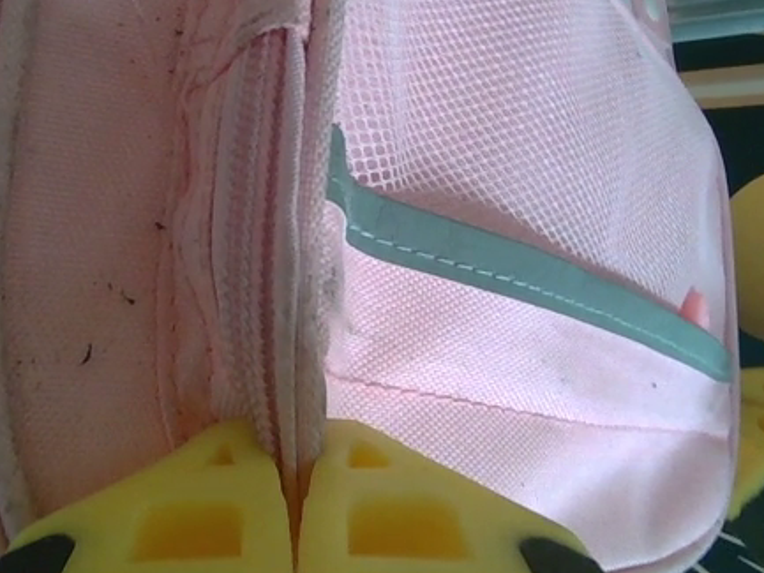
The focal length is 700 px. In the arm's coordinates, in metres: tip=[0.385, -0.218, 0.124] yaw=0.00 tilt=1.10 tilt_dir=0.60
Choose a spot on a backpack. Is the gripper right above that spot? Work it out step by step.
Backpack: at (166, 108)
Spot straight below the gripper: (191, 439)
Error right in the picture ≈ -0.003 m
Error up in the picture ≈ 0.050 m
Picture right, in the arm's axes = (cos(yaw), sin(yaw)) = (cos(0.00), sin(0.00)) = (1.000, 0.000)
Picture up, in the arm's axes = (-sin(yaw), cos(yaw)) = (0.000, 1.000)
Move = error right * picture right + error up * picture up = -0.003 * (1.000, 0.000) + 0.050 * (0.000, 1.000) = (-0.003, 0.050) m
Goal = tip + move = (0.385, -0.218) + (-0.003, 0.050) = (0.382, -0.168) m
Length of the move = sqrt((-0.003)^2 + 0.050^2) = 0.050 m
Lined up (within 0.02 m)? 0.050 >= 0.02, so no
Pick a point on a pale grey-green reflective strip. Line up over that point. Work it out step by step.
Pale grey-green reflective strip: at (401, 235)
Spot straight below the gripper: (191, 439)
Error right in the picture ≈ 0.023 m
Error up in the picture ≈ 0.031 m
Picture right, in the arm's axes = (cos(yaw), sin(yaw)) = (cos(0.00), sin(0.00)) = (1.000, 0.000)
Picture up, in the arm's axes = (-sin(yaw), cos(yaw)) = (0.000, 1.000)
Move = error right * picture right + error up * picture up = 0.023 * (1.000, 0.000) + 0.031 * (0.000, 1.000) = (0.023, 0.031) m
Goal = tip + move = (0.385, -0.218) + (0.023, 0.031) = (0.408, -0.187) m
Length of the move = sqrt(0.023^2 + 0.031^2) = 0.039 m
Lined up to begin with (within 0.02 m)? 0.039 >= 0.02, so no
